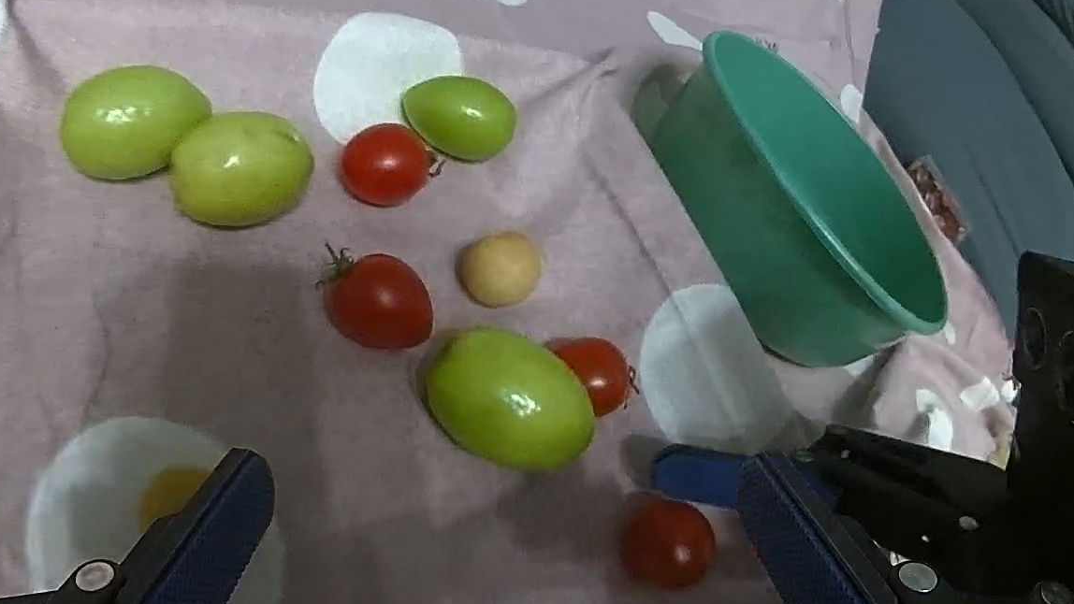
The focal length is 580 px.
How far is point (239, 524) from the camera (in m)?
0.091
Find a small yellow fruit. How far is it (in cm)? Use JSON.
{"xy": [171, 488], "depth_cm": 10.6}
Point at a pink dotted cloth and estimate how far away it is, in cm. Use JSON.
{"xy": [45, 306], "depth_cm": 12.2}
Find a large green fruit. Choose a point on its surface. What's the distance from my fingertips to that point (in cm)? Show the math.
Where the fingertips would meet: at (506, 437), depth: about 13.1 cm
Large green fruit: at (513, 399), depth: about 15.0 cm
Ahead = object depth - fingertip depth = 15.0 - 13.1 = 1.9 cm
Right of the fingertips: about 0.2 cm
Down from the fingertips: about -0.5 cm
Distance = sqrt(ahead^2 + right^2 + down^2) = sqrt(1.9^2 + 0.2^2 + (-0.5)^2) = 2.0 cm
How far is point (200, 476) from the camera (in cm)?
11.2
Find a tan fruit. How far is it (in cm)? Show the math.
Location: (499, 268)
Edges: (458, 279), (542, 261)
Apparent size = sqrt((542 - 458)^2 + (279 - 261)^2) = 86 px
True size: about 2.9 cm
Depth = focal length * true size / apparent size = 580 * 2.9 / 86 = 19.6 cm
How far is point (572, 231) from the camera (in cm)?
23.6
